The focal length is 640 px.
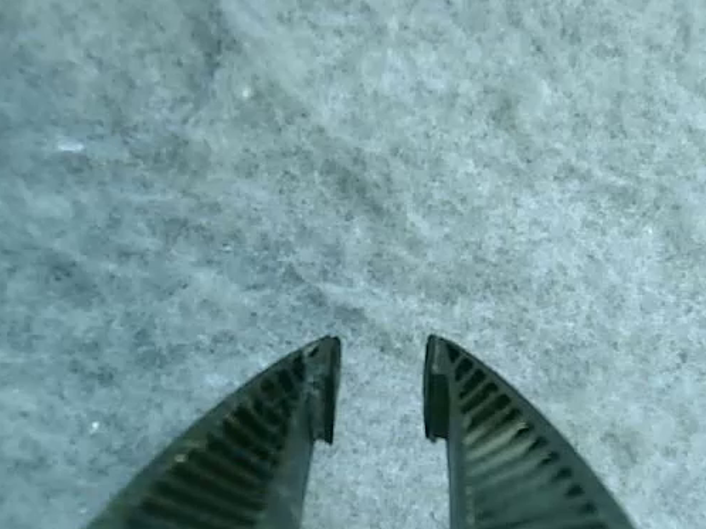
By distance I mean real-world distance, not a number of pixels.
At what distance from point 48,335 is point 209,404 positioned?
33mm

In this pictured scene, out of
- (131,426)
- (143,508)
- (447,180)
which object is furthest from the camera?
(447,180)

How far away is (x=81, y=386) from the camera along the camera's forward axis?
129 mm

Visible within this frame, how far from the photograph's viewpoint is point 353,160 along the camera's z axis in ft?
0.48

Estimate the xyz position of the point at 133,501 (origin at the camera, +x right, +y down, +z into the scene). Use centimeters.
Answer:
(-2.7, 3.0, 8.4)

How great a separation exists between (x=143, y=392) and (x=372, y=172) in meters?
0.07

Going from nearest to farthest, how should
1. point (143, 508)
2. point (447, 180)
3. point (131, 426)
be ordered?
point (143, 508), point (131, 426), point (447, 180)

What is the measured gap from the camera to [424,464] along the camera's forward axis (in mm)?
143

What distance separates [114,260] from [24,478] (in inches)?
1.71

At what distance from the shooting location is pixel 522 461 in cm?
8.9

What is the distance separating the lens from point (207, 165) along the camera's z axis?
139mm

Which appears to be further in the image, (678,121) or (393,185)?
(678,121)

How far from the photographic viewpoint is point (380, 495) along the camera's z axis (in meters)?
0.14

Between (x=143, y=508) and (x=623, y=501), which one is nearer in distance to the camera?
(x=143, y=508)

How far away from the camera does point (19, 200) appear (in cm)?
13.1

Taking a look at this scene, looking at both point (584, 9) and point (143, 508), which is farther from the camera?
point (584, 9)

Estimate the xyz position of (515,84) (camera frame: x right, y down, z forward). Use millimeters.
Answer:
(41, -46, 158)

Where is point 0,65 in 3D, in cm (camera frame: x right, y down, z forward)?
(-7.1, -4.0, 13.2)

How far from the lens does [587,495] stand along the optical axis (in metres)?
0.08

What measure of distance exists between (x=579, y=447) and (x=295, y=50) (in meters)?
0.11

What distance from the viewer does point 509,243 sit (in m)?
0.15

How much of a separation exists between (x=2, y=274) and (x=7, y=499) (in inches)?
1.65

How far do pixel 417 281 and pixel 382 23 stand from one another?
0.06m
